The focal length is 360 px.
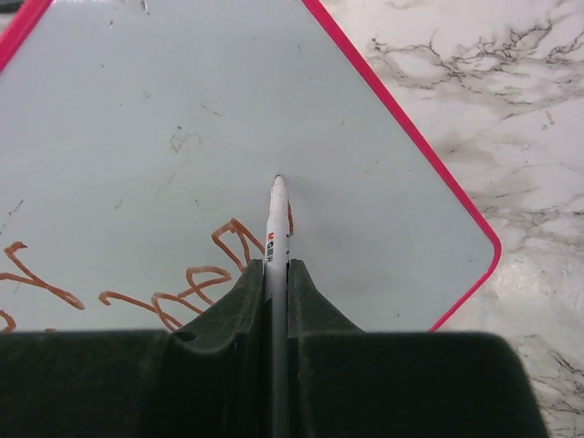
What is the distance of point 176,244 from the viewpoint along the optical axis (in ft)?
0.569

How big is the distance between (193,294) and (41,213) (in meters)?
0.079

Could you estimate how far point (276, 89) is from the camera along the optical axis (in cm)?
15.8

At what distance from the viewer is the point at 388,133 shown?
18.6cm

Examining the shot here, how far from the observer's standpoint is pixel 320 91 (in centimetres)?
16.5

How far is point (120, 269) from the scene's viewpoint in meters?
0.170

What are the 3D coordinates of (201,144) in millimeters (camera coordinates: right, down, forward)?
(-41, -34, 158)

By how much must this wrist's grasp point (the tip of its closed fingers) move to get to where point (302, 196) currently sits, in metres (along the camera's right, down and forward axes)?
(0.010, -0.032, 0.037)

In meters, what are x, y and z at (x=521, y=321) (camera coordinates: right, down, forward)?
(0.177, 0.078, 0.276)

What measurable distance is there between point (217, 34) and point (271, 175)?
0.065 metres

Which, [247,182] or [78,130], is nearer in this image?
[78,130]

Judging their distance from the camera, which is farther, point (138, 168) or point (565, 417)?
point (565, 417)

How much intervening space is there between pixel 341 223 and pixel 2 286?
0.165 meters

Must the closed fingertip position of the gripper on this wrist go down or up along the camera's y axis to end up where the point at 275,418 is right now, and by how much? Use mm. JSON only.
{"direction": "down", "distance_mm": 22}

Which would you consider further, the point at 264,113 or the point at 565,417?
the point at 565,417

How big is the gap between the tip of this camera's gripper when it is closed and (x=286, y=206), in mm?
31

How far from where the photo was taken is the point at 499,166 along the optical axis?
296 mm

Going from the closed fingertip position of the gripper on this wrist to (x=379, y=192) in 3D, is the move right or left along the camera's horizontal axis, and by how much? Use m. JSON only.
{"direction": "right", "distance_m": 0.053}

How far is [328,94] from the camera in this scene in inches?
6.55

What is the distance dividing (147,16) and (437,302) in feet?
0.807

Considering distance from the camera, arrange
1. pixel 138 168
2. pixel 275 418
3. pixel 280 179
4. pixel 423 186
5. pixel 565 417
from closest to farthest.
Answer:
pixel 275 418, pixel 138 168, pixel 280 179, pixel 423 186, pixel 565 417

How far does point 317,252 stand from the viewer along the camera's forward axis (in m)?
0.206

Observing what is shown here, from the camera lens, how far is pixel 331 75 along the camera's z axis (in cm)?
16.3

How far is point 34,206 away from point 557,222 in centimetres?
34.0

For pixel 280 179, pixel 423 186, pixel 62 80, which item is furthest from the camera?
pixel 423 186

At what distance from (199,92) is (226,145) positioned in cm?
2.5

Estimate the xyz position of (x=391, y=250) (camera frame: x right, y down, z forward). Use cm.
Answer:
(6.1, 1.8, 22.3)
